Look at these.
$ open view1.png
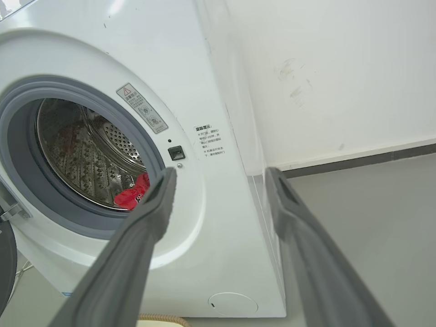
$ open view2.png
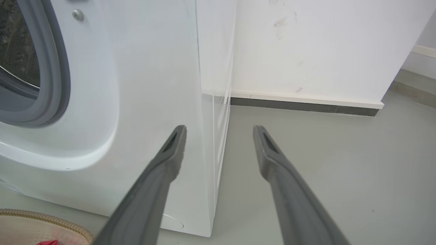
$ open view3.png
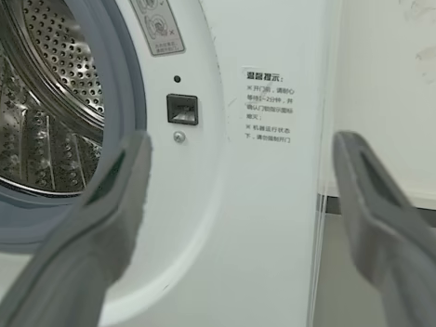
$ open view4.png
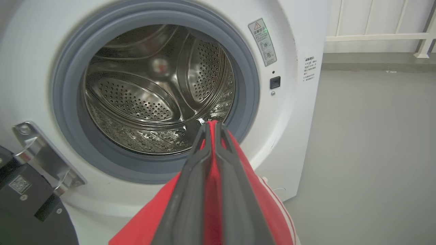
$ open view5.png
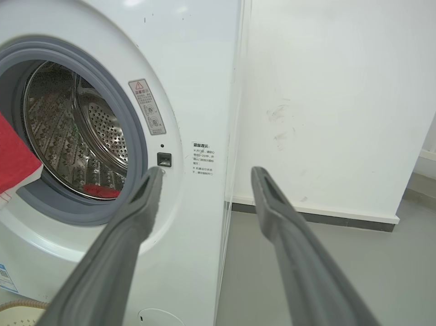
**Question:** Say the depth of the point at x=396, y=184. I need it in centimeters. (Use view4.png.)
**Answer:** 56 centimetres

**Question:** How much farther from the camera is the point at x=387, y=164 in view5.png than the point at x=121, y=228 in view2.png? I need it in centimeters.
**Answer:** 83 centimetres

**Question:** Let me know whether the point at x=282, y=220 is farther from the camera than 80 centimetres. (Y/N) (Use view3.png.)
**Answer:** N

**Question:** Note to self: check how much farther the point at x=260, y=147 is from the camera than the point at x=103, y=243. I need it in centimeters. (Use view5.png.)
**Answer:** 86 centimetres

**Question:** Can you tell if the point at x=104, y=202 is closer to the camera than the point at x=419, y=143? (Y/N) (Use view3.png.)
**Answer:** Y

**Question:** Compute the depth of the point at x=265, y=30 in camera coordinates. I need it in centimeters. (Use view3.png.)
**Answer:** 26 centimetres

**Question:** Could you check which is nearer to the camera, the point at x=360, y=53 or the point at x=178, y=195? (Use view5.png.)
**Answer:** the point at x=178, y=195

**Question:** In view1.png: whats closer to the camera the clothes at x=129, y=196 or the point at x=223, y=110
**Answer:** the point at x=223, y=110

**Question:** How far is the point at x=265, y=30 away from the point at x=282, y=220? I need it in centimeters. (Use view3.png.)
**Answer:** 14 centimetres

